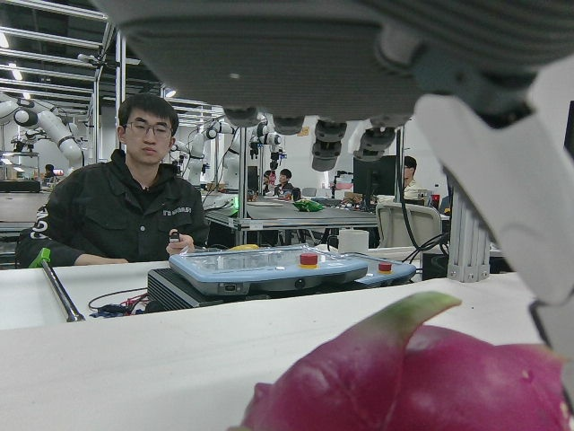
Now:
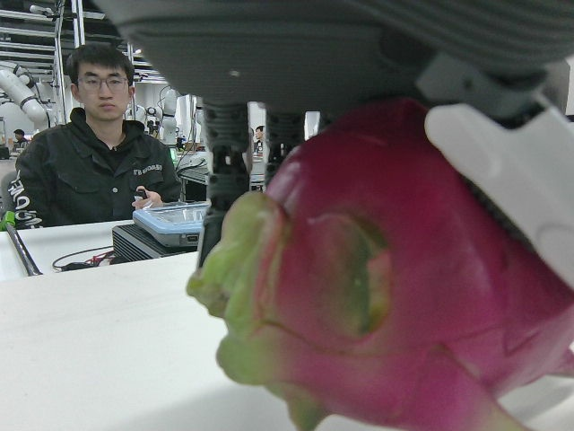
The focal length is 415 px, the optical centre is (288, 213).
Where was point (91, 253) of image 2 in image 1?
[125, 295]
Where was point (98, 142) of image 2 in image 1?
[133, 181]
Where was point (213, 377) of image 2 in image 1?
out of view
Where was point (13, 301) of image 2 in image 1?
[69, 347]
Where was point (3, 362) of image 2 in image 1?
[68, 412]
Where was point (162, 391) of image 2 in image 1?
out of view
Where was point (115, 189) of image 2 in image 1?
[142, 228]
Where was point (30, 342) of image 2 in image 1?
[91, 393]
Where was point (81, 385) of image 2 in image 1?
out of view
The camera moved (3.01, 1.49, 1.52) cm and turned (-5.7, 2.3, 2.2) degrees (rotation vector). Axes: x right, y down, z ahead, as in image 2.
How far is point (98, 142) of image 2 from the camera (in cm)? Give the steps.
Same point in image 1: (133, 181)
Lens distortion: small
Without the rotation = (133, 181) rotated by (5.7, -2.3, -2.2) degrees = (110, 145)
Shift in x = 110 - 98 = 12 px
Pixels from centre = 110 - 288 = -178 px
Depth = (focal length * move right - pixels from centre * move ahead) / shift = (415 * 3.01 - (-178) * 1.52) / 12 = (1249.15 - (-270.56)) / 12 = 1519.71 / 12 = 126.6 cm
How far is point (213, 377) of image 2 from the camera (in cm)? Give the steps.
Same point in image 1: out of view, so can't triangulate
Depth by eye: about 24.6 cm
